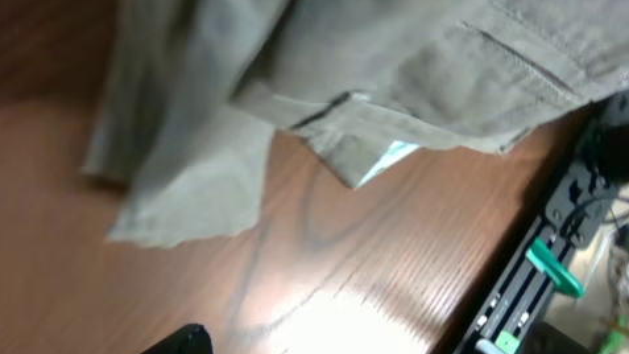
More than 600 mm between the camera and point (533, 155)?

Nope.

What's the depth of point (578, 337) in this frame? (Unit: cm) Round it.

I'd estimate 140 cm.

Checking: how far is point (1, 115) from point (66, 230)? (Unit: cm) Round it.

Straight line: 9 cm.

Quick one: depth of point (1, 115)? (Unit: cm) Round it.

Close to 32 cm.

